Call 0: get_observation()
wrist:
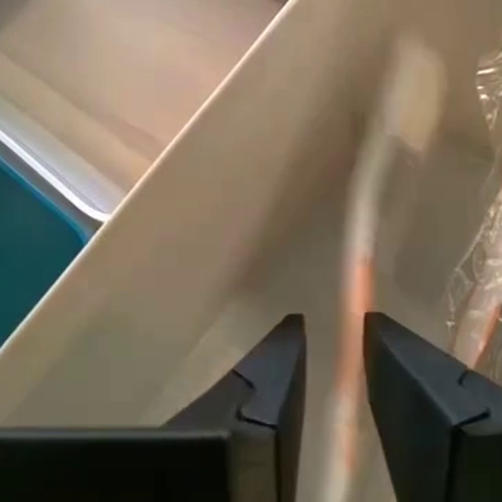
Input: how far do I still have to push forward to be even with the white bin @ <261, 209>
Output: 4.2 cm.
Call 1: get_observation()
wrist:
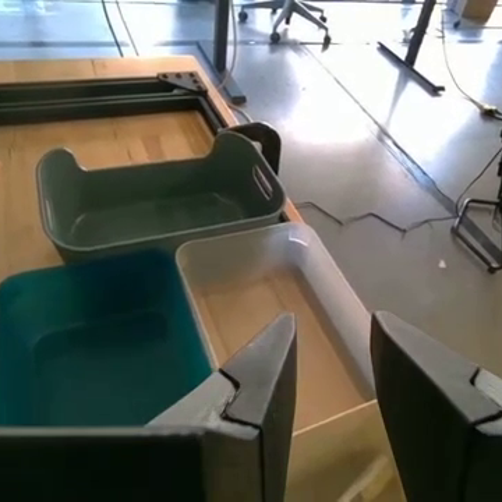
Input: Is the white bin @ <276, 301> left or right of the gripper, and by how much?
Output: Left by 3.1 cm.
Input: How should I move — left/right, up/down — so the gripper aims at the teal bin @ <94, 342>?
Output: Left by 17.9 cm, down by 14.6 cm.
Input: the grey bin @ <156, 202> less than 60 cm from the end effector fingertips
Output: Yes.
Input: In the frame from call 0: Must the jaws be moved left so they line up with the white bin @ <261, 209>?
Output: Yes.
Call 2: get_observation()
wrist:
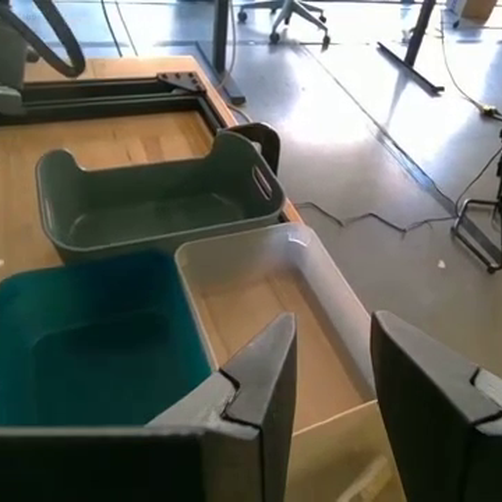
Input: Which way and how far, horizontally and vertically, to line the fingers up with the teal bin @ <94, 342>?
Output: Left by 17.9 cm, down by 14.6 cm.
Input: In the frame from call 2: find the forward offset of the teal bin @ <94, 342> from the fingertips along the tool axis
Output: 22.5 cm.
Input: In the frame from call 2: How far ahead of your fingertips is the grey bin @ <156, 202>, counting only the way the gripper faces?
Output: 38.3 cm.
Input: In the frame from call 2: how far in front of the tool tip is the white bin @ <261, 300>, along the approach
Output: 28.7 cm.
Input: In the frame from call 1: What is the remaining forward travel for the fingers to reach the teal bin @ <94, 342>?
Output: 22.5 cm.
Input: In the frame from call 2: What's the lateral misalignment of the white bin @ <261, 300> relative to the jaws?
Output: Left by 4.5 cm.
